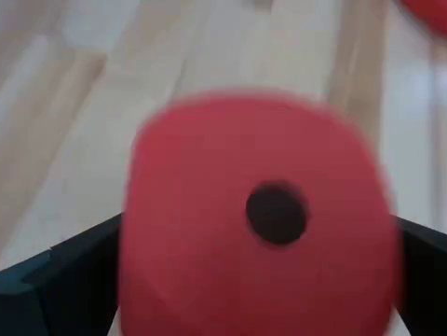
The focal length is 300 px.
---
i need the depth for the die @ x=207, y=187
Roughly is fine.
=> 3 in
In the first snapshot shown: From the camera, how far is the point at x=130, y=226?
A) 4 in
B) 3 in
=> B)
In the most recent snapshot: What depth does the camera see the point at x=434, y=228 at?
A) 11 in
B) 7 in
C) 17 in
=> B)
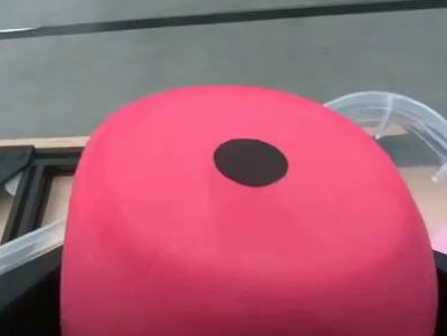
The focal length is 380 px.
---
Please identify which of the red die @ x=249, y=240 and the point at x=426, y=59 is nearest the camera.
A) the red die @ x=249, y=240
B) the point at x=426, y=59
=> A)
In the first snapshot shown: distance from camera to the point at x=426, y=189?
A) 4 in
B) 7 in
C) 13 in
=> B)
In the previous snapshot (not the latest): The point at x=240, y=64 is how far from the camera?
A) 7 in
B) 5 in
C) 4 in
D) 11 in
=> A)
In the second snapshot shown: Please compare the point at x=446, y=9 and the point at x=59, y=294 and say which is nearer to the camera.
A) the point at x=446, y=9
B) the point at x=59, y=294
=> B)
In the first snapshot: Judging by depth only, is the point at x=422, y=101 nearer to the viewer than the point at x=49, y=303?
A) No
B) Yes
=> A)
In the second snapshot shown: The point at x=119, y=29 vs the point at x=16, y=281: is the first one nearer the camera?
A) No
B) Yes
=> A)
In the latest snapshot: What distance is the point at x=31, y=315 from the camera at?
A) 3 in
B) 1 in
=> A)
